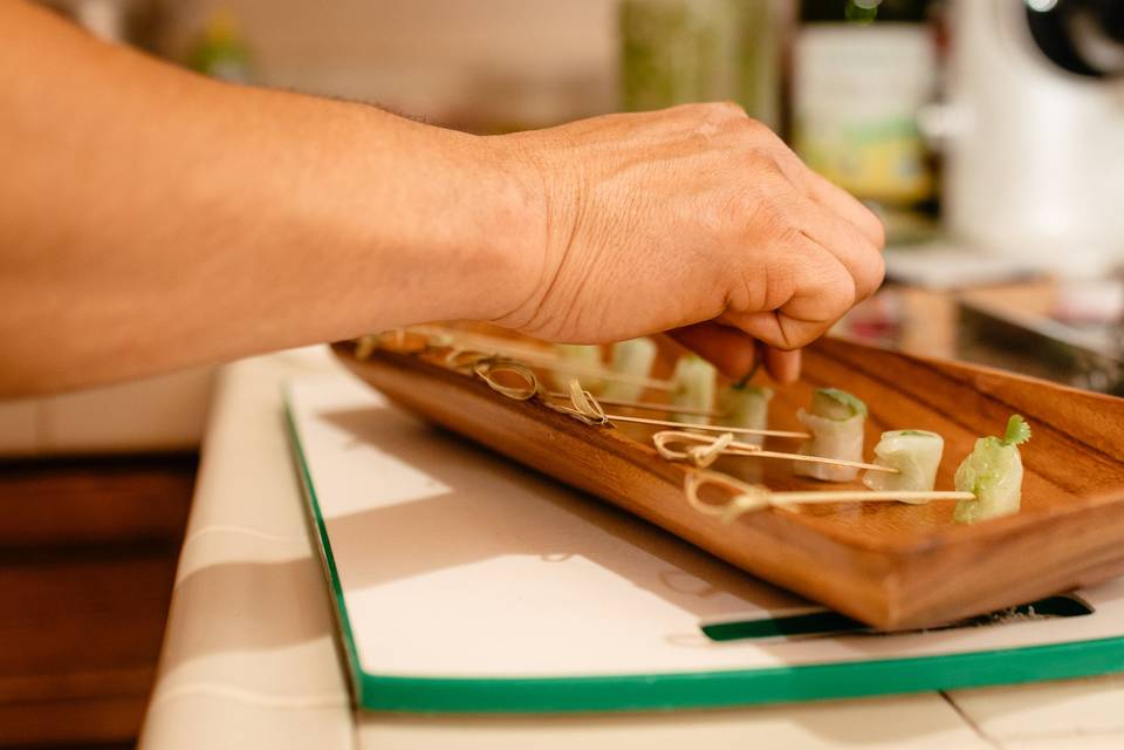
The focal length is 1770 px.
Which is farther away in this picture, the spot at pixel x=628, y=129 or the spot at pixel x=68, y=121? The spot at pixel x=628, y=129
Distance of the spot at pixel x=357, y=308 from the lens? Measure in m. No need to be exact. ~0.59 metres
What's the distance to the knotted bamboo pick seen at x=772, y=498 from the camera position? Measure in m. No need to be exact. ~0.55 metres
Range to the spot at pixel x=389, y=188? Measure in m. No need to be exact. ~0.58 metres
How far off is the knotted bamboo pick seen at x=772, y=498 from the spot at pixel x=68, y=121? Measure in m. No need to be exact. ~0.24 metres
